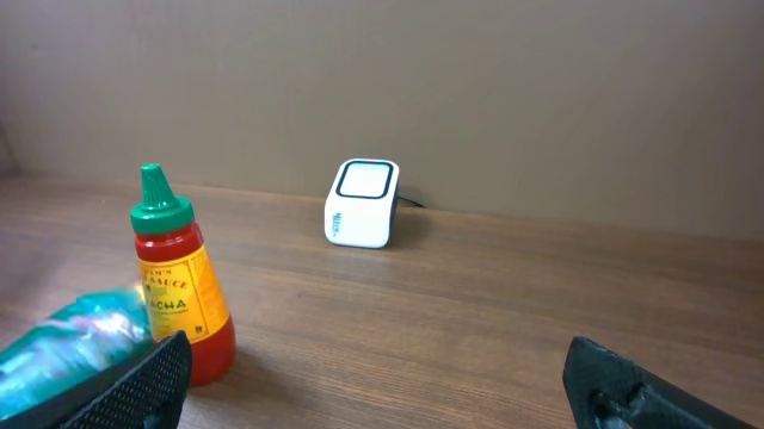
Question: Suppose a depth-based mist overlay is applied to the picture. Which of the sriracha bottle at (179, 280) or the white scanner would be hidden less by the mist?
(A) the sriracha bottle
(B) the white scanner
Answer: (A) the sriracha bottle

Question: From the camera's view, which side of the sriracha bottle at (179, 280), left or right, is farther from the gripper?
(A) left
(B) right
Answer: (A) left

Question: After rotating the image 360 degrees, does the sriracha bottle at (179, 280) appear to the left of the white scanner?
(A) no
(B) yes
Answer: (B) yes

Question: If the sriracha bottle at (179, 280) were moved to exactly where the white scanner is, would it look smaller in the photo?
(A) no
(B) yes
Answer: (B) yes

